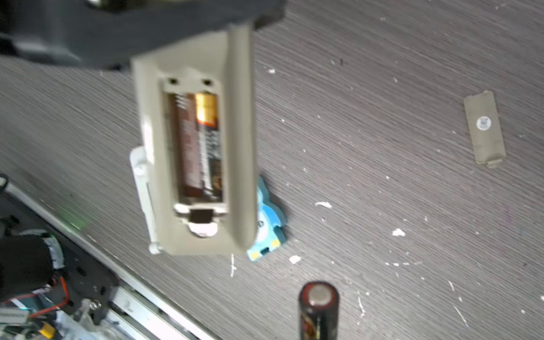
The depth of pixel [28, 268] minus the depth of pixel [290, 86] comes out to 5.3 cm.
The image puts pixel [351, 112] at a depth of 29.7 cm.
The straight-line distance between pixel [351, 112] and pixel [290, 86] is 6.6 cm.
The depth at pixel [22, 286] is 36.8 cm.
